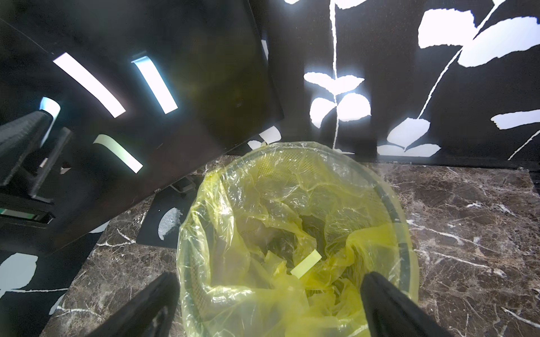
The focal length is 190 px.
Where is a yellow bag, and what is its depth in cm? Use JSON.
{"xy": [293, 199], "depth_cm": 35.2}
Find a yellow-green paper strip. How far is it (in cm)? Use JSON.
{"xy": [104, 139], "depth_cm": 29.0}
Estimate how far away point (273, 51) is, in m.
0.385
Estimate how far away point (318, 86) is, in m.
0.423
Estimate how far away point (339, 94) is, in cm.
42.5
